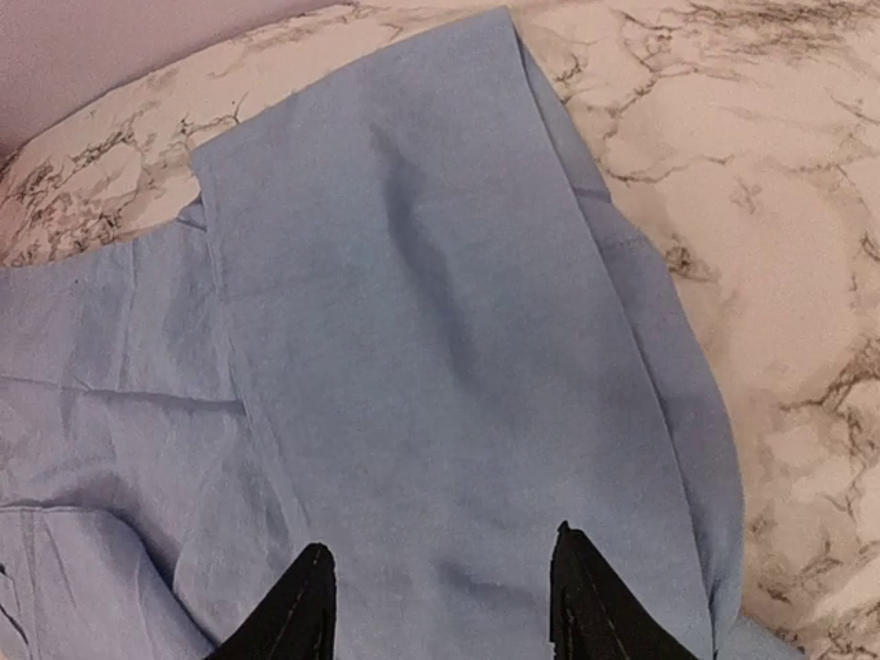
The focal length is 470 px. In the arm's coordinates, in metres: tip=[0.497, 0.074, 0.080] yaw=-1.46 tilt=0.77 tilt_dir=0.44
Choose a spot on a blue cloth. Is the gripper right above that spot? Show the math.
Blue cloth: at (413, 316)
Where the gripper would land: (488, 523)
Offset right in the image ≈ -0.024 m
Offset up in the image ≈ 0.074 m
Image right, in the arm's axes = (cos(yaw), sin(yaw)) = (cos(-1.46), sin(-1.46)) = (0.111, -0.994)
Image up, in the arm's axes = (-sin(yaw), cos(yaw)) = (0.994, 0.111)
Move = offset right · image right + offset up · image up = -0.024 · (0.111, -0.994) + 0.074 · (0.994, 0.111) = (0.071, 0.032) m
Goal = tip + move = (0.497, 0.074) + (0.071, 0.032) = (0.568, 0.106) m
Length of the move = √(0.071² + 0.032²) = 0.078 m
Lined up (within 0.02 m)? 0.078 ≥ 0.02, so no
